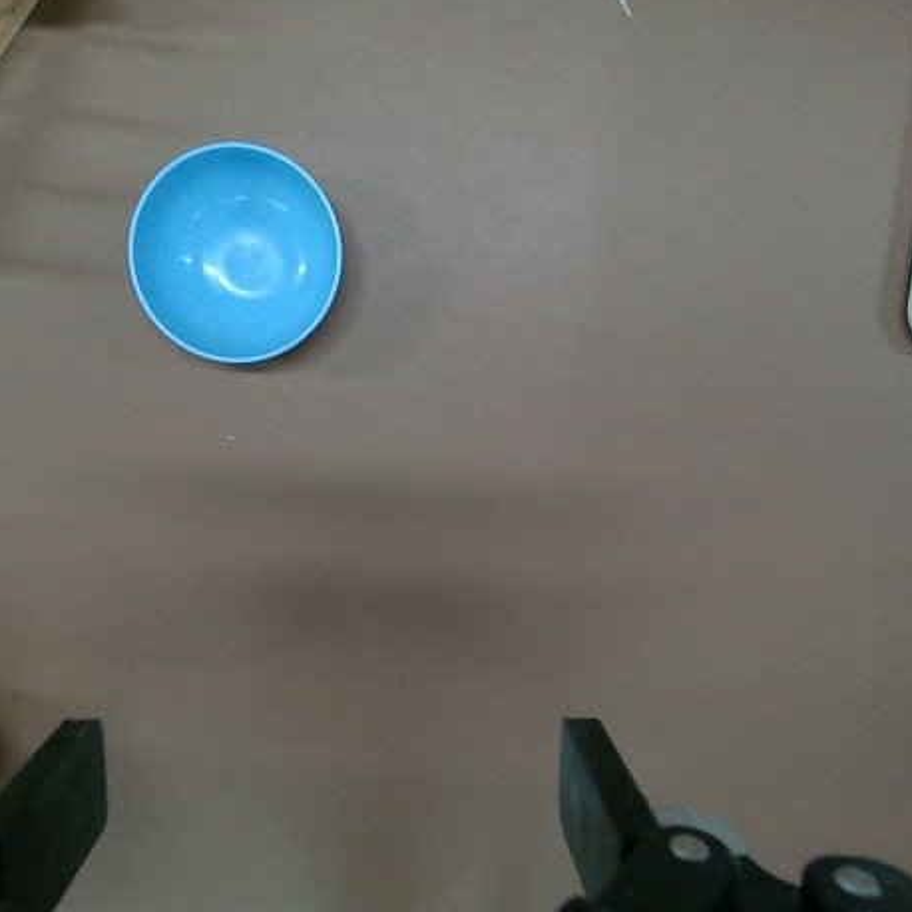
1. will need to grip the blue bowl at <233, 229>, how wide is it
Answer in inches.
It measures about 5.3 in.
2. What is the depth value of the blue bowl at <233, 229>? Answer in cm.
Roughly 51.7 cm.
